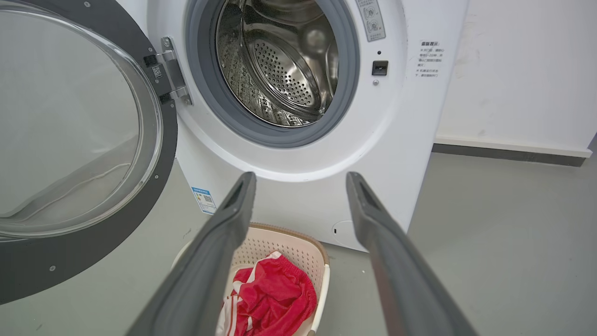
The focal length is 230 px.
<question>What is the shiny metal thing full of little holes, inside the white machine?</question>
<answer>It is the drum of a washing machine.</answer>
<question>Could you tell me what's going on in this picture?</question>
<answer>A gripper is reaching toward a front-loading washing machine with its door open, and a basket holding red and white fabric sits on the floor in front of it.</answer>
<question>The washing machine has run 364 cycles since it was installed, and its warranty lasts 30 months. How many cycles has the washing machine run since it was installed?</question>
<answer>It has run 364 cycles.</answer>
<question>Could you estimate how far the spot at [164, 40] is from the camera in cm? A rough figure will do. Answer in a sentence.</question>
<answer>It's roughly 46 cm from the lens.</answer>
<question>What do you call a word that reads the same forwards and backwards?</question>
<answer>A palindrome</answer>
<question>Nearer to camera: the hinge at pixel [172, 70], or the spot at [112, 17]? Answer in a sentence.</question>
<answer>That would be the spot at [112, 17].</answer>
<question>How far apart, point to point, are the hinge at pixel [172, 70] and the spot at [334, 173] in cm? A rough figure will do. Answer in a sentence.</question>
<answer>They're about 40 cm apart.</answer>
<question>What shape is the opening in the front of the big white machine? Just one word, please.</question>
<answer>Round</answer>
